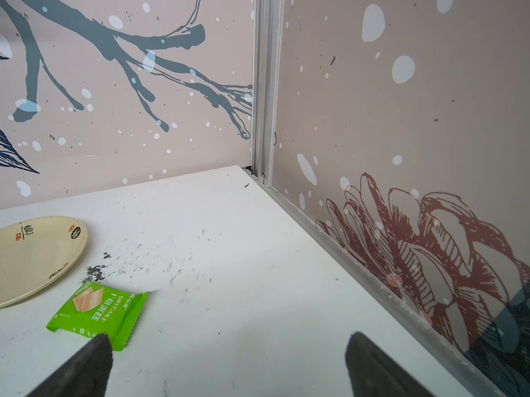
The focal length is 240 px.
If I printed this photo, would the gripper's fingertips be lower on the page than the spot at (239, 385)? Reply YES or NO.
NO
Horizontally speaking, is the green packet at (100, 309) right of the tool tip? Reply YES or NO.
NO
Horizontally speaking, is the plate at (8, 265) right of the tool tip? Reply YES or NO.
NO
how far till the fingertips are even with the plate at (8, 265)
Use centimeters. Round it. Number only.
17
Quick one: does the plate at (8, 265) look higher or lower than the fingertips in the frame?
higher
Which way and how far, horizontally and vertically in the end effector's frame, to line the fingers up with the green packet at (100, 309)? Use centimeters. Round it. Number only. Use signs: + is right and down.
[-12, 9]
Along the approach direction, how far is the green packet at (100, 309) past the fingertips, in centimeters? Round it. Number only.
10
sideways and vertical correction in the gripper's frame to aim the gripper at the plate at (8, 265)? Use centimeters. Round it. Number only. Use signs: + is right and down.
[-27, 11]
